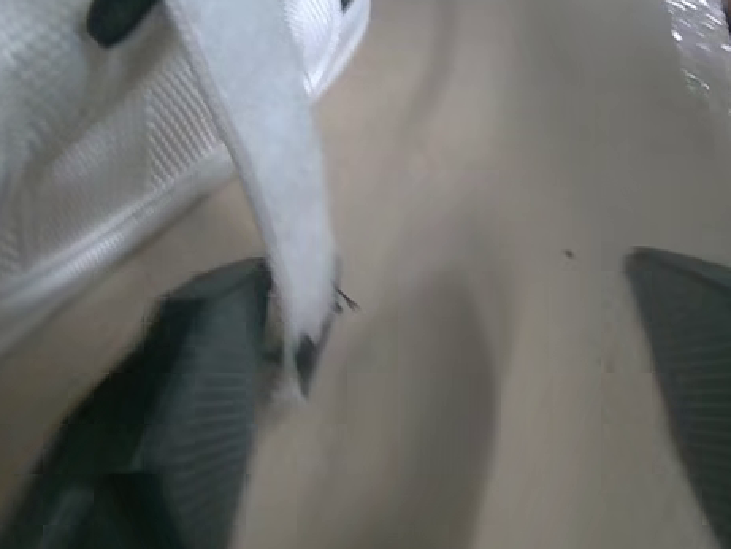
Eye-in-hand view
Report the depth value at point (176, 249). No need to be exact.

About 12 centimeters

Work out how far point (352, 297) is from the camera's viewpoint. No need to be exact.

About 13 centimeters

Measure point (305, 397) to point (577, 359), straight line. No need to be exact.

About 6 centimeters

